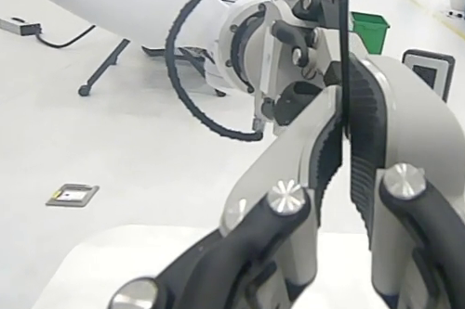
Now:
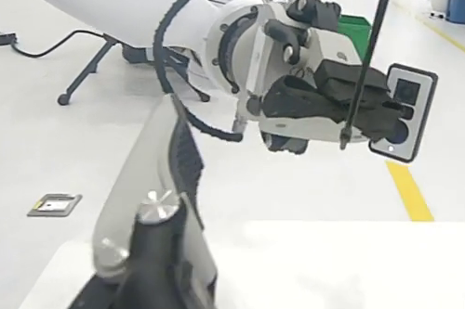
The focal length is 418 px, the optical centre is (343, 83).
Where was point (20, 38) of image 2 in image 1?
[45, 28]
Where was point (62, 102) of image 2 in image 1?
[83, 93]
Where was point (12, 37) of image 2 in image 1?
[37, 27]
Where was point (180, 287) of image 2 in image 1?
on the gripper
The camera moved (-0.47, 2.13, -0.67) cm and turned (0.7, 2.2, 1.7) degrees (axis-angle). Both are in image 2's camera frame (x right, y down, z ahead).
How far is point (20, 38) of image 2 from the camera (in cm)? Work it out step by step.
In image 1: (45, 28)
Lens distortion: small
Without the rotation = (45, 28) rotated by (-0.7, -2.2, -1.7) degrees = (19, 41)
Disparity in y = 41 - 38 = 3 px, too small to triangulate
Depth: about 282.1 cm
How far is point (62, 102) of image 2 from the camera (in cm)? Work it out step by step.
In image 1: (83, 93)
Lens distortion: small
Without the rotation = (83, 93) rotated by (-0.7, -2.2, -1.7) degrees = (61, 107)
Disparity in y = 107 - 102 = 5 px, too small to triangulate
Depth: about 207.7 cm
